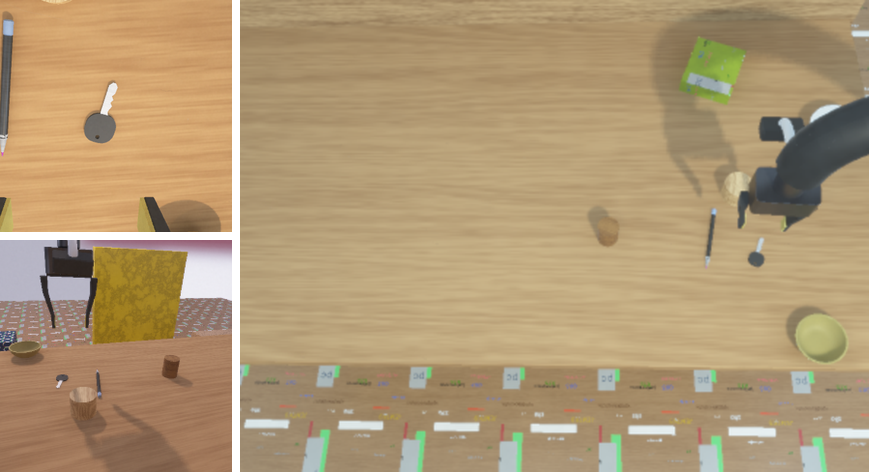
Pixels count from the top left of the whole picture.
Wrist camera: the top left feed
Query: Alignment to the pen, two components please: lateral and vertical.
Result: 5.8 cm left and 3.1 cm up
Query: What is the depth value of the pen?
Result: 24.7 cm
Query: Left of the end effector or right of it, where's the key?
Result: right
Query: How far must the end effector move forward until its tips are level with the key?
Result: 12.9 cm
